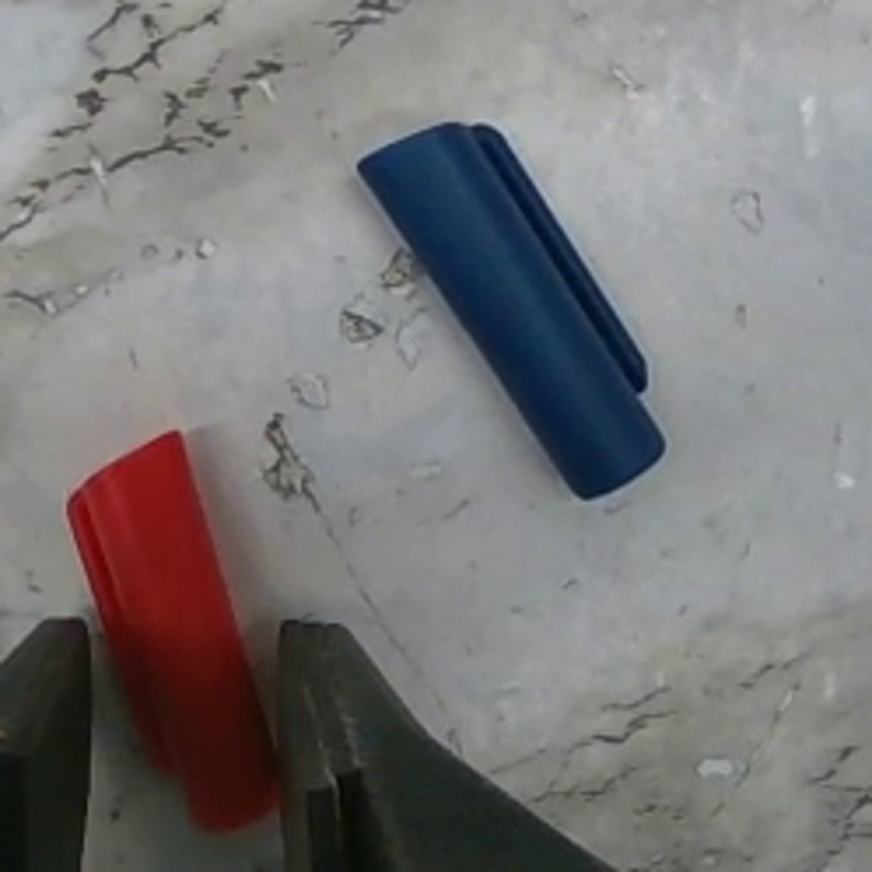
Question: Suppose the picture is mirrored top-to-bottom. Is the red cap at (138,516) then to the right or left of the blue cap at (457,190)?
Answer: left

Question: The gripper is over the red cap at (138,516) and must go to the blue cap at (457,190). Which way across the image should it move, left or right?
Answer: right

